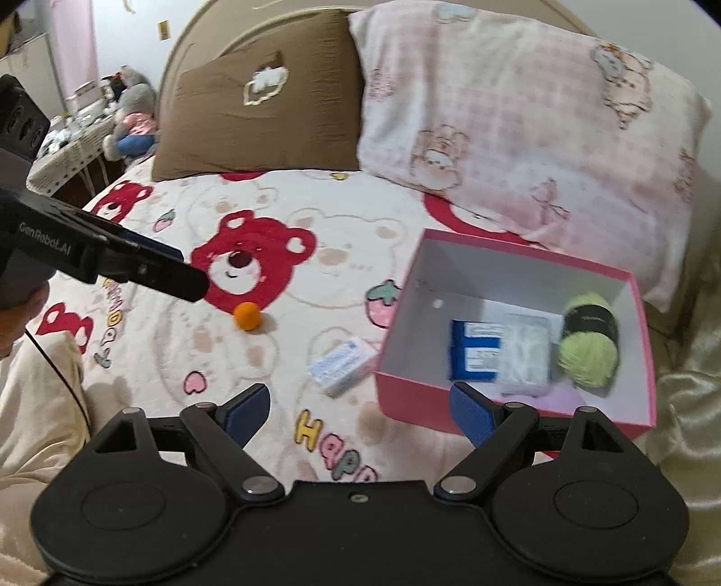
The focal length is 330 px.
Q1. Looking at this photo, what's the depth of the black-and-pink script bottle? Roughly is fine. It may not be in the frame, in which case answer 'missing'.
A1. missing

Q2. Estimate depth: the orange ball. Roughly is fine. It may not be in the frame, in which case answer 'missing'.
A2. 44 cm.

Q3. Does this frame include the blue packet?
A3. Yes.

Q4. Give me the direct distance from pixel (109, 320) to pixel (455, 544). Roughly is fine.
A4. 64 cm.

Q5. Depth reading at pixel (330, 235)? Roughly is fine.
A5. 56 cm.

Q6. how much further back is pixel (184, 331) compared to the pink box seen at (414, 402)
Roughly is fine. It may not be in the frame, in which case answer 'missing'.
A6. 16 cm.

